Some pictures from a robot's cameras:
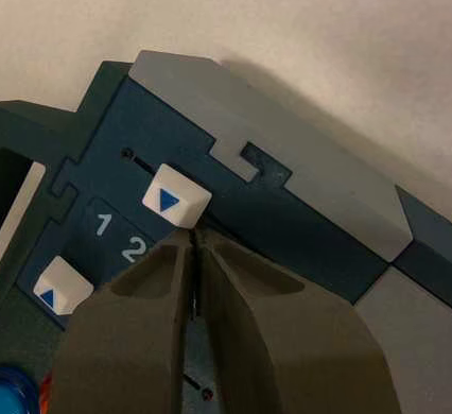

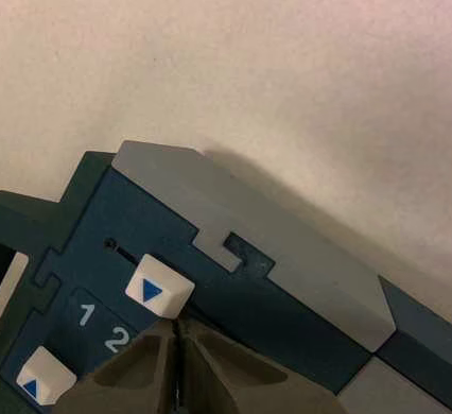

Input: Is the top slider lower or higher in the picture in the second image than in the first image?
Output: lower
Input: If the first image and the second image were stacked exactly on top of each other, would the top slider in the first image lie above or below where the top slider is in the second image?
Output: above
